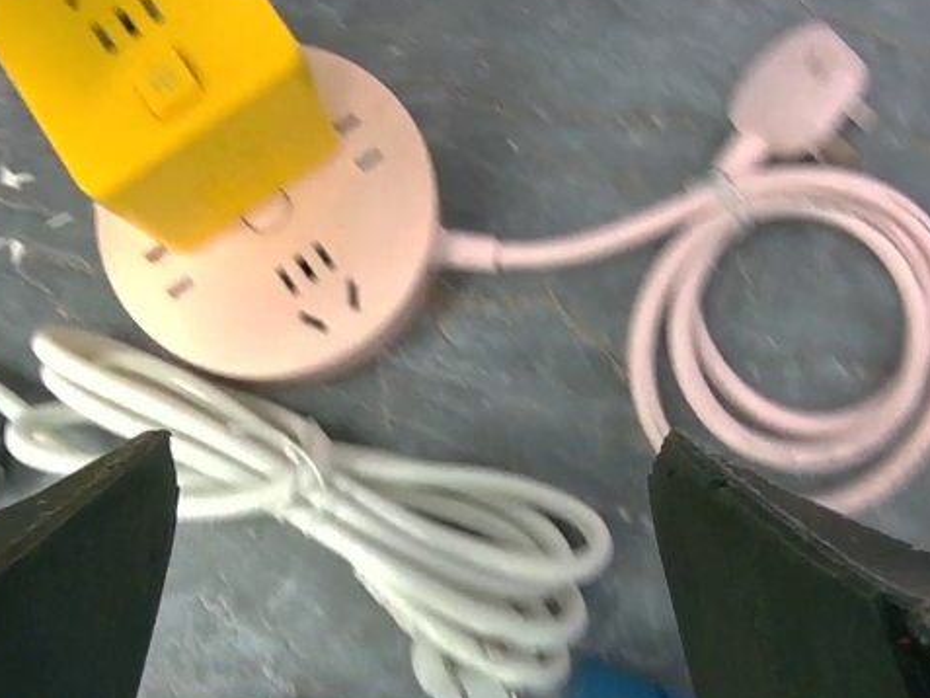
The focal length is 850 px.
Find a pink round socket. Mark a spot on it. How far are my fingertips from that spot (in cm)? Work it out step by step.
Where the fingertips would meet: pixel (413, 447), depth ≈ 15.0 cm
Pink round socket: pixel (351, 271), depth ≈ 24.1 cm
Ahead = object depth - fingertip depth = 24.1 - 15.0 = 9.1 cm
Right of the fingertips ≈ -1.9 cm
Down from the fingertips ≈ -4.0 cm
Distance = sqrt(ahead^2 + right^2 + down^2) = sqrt(9.1^2 + (-1.9)^2 + (-4.0)^2) = 10.1 cm
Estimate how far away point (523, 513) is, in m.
0.250
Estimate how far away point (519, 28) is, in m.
0.277
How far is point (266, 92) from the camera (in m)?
0.190
